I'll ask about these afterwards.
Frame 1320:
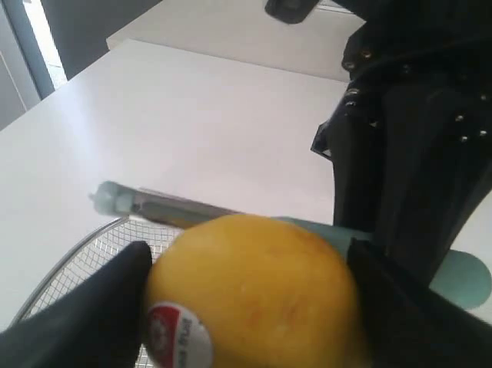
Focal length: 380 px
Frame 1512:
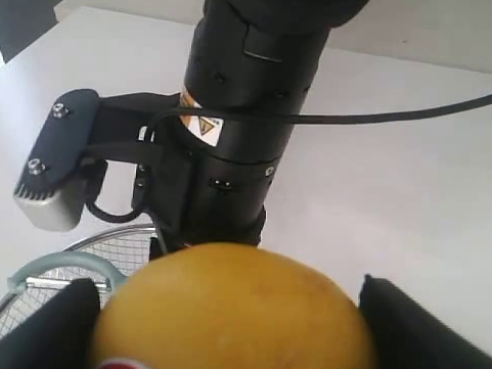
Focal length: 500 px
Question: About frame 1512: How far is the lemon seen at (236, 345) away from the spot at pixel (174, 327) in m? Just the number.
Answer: 0.012

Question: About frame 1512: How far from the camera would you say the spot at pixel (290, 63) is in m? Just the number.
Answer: 0.216

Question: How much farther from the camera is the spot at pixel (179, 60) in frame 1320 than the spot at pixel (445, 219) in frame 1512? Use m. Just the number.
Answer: 0.263

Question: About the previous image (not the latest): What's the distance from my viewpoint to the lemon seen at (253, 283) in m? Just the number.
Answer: 0.080

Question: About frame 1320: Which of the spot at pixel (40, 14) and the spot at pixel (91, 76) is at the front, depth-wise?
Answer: spot at pixel (91, 76)

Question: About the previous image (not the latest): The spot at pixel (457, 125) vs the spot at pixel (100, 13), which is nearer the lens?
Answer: spot at pixel (457, 125)

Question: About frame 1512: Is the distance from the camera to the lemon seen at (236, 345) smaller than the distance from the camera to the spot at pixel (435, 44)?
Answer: yes

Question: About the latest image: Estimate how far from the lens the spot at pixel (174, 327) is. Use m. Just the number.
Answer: 0.086

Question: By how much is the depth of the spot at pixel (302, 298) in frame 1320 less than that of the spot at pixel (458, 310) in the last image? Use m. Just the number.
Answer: 0.309

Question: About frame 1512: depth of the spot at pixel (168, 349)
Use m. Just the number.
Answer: 0.084

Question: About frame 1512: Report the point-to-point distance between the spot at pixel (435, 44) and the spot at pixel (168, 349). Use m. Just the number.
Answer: 0.664

